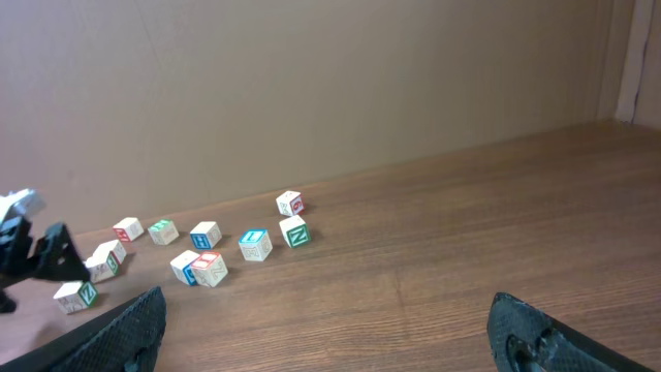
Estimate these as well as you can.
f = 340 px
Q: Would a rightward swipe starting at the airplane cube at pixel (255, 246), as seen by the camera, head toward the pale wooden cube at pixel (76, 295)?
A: No.
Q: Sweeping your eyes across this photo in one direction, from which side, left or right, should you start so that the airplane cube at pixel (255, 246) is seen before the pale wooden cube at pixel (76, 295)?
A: Right.
